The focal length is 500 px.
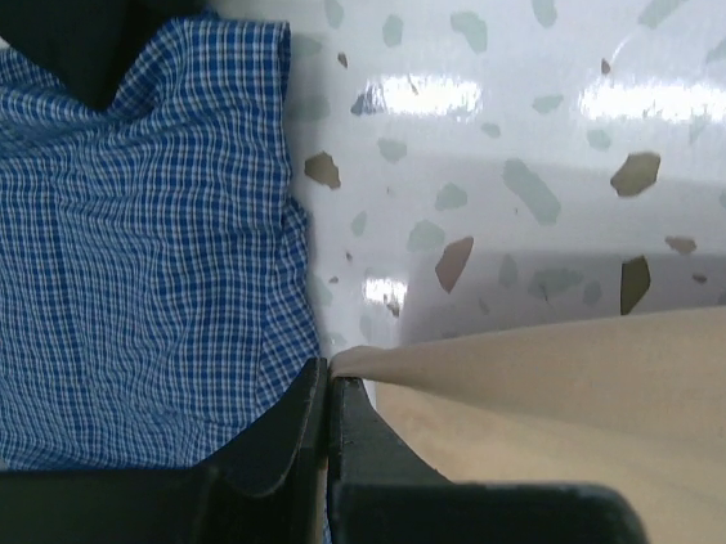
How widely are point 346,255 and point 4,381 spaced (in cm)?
24.7

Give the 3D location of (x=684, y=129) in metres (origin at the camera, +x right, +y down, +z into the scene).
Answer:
(0.118, -0.052, 0.185)

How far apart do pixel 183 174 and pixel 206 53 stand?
5.6 cm

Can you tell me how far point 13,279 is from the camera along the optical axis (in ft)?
0.95

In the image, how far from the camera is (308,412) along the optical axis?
0.325 feet

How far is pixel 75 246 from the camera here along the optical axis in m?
0.27

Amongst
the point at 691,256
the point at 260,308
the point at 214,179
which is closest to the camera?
the point at 691,256

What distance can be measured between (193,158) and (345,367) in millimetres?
139

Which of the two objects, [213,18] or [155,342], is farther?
[155,342]

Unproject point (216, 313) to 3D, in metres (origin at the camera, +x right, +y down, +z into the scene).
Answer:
(-0.073, 0.021, 0.250)

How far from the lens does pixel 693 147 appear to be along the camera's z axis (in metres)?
0.18

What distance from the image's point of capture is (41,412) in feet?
1.03

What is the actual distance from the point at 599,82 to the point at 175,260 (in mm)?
194

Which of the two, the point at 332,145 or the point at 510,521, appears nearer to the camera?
the point at 510,521

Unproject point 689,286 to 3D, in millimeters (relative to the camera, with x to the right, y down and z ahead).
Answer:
(130, 6, 198)

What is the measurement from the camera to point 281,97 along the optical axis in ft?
0.66

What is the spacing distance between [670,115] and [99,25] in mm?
215

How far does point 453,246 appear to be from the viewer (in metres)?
0.23

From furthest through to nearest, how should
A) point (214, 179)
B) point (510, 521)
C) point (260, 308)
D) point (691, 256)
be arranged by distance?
point (260, 308) → point (214, 179) → point (691, 256) → point (510, 521)

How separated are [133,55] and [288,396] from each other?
0.17 m

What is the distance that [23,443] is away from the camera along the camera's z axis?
1.092 feet

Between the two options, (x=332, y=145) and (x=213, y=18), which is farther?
(x=332, y=145)

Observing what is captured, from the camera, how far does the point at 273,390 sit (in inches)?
9.82
